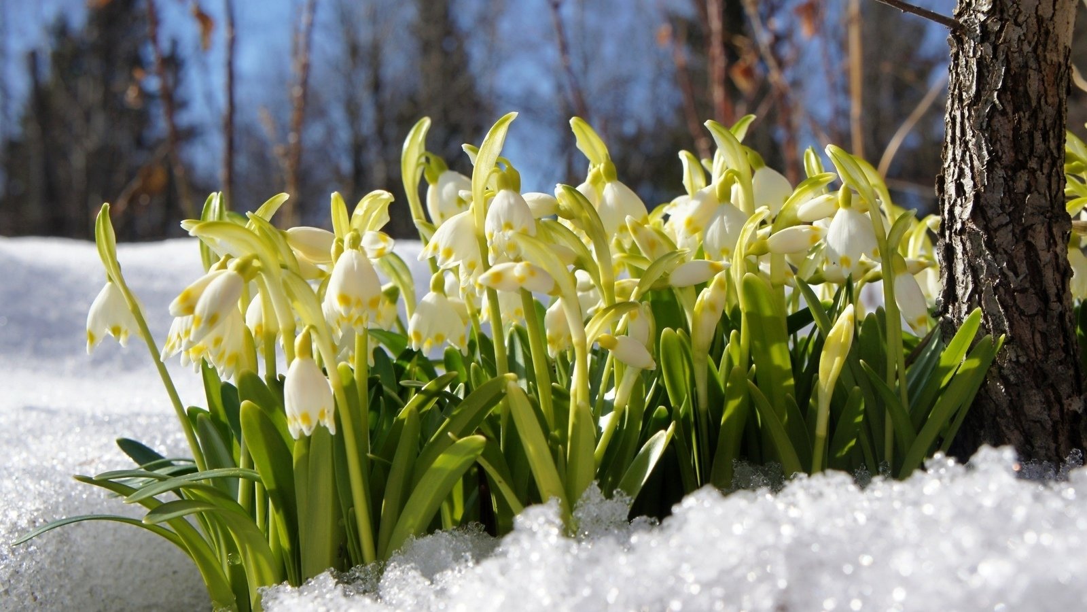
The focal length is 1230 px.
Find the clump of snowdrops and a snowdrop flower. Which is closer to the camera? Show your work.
Clump of snowdrops: at (536, 355), depth ≈ 28.3 cm
Snowdrop flower: at (307, 392), depth ≈ 25.1 cm
Compare the depths: 25.1 < 28.3
Closer: snowdrop flower
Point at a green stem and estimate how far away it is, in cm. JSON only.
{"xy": [161, 370], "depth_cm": 28.4}
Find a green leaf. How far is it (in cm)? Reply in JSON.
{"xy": [399, 477], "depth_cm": 27.8}
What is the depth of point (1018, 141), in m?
0.299
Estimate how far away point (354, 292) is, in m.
0.254
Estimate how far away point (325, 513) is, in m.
0.276
